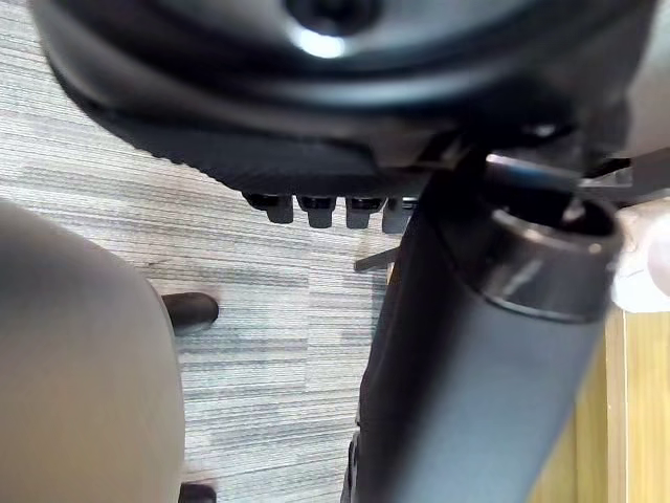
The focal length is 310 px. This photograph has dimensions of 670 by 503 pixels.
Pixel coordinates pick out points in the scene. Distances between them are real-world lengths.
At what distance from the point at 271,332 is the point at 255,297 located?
2.80 inches

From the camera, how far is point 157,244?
0.502m

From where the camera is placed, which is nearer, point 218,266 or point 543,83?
point 543,83

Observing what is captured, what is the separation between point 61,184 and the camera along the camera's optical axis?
17.87 inches

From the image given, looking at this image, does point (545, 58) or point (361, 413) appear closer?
point (545, 58)

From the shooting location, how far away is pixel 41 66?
0.445 m

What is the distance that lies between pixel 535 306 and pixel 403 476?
0.035 meters

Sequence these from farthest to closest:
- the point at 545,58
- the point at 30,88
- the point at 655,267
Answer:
1. the point at 30,88
2. the point at 655,267
3. the point at 545,58

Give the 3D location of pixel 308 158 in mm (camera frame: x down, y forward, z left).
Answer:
(-19, 53, 7)

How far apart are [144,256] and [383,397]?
0.549 meters

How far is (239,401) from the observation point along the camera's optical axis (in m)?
0.540

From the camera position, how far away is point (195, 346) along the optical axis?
518mm

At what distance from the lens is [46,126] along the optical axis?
0.447 m

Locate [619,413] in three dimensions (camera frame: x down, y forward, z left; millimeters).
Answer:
(114, 241, -211)

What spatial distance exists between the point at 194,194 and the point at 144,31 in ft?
1.801

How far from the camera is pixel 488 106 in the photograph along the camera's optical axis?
0.139ft

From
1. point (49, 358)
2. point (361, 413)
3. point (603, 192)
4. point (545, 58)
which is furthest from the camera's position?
point (603, 192)

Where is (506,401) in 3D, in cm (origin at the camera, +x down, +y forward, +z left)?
(1.8, 4.3, -2.2)

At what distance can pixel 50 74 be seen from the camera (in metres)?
0.450

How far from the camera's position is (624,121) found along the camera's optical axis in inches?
1.74

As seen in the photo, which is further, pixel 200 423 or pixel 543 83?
pixel 200 423

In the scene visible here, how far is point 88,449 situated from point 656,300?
12.87 inches
